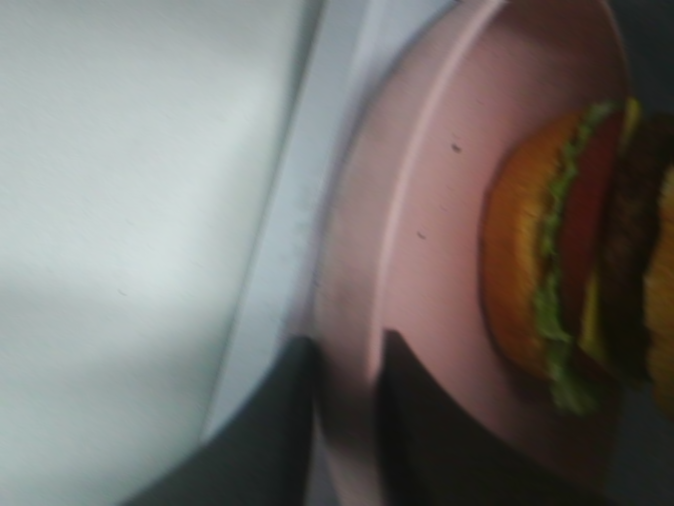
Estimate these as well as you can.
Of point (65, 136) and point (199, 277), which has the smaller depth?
Comparing point (65, 136) with point (199, 277), the nearer to the camera is point (65, 136).
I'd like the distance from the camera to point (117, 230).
The z-distance from the camera to point (117, 230) is 162 millimetres.
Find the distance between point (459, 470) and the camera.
In this image, the depth of point (459, 470) is roughly 70 millimetres.
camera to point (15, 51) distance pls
The z-distance from the camera to point (15, 51) is 139 millimetres.
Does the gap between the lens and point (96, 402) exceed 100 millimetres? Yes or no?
yes
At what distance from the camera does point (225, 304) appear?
Point (225, 304) has a depth from the camera of 188 millimetres.
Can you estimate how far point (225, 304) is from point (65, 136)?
In the real scene, point (65, 136) and point (225, 304) are separated by 75 millimetres, point to point.
